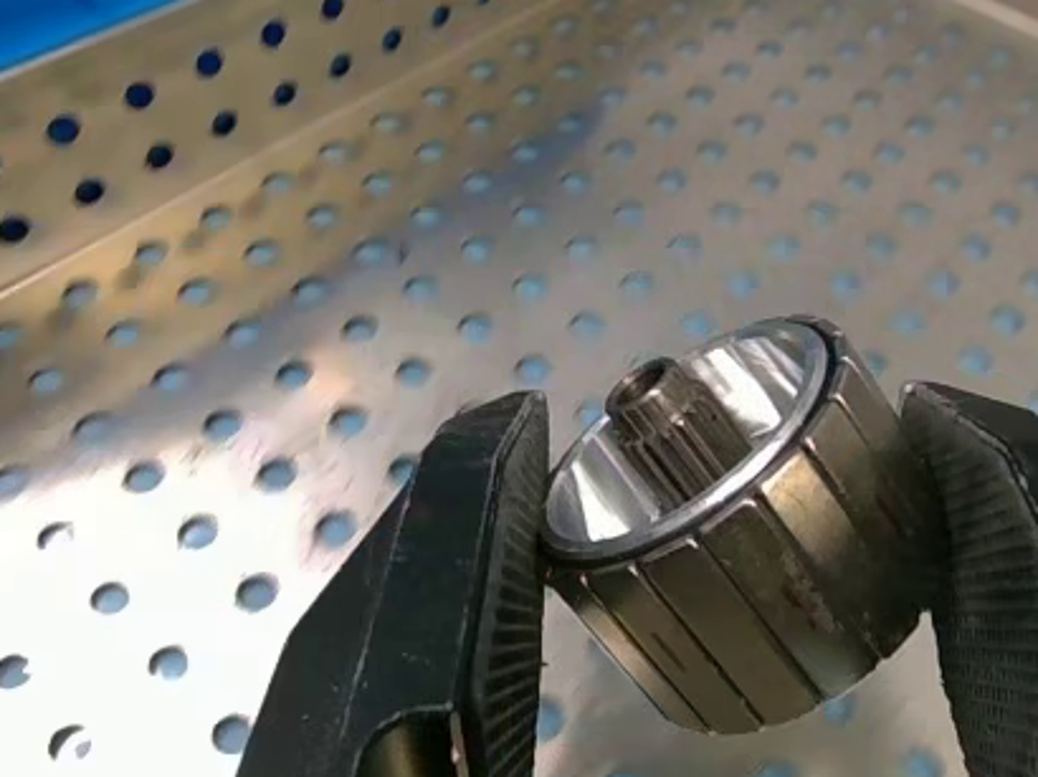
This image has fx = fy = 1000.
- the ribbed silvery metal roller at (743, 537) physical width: 3.4cm.
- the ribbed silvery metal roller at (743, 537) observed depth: 8.4cm.
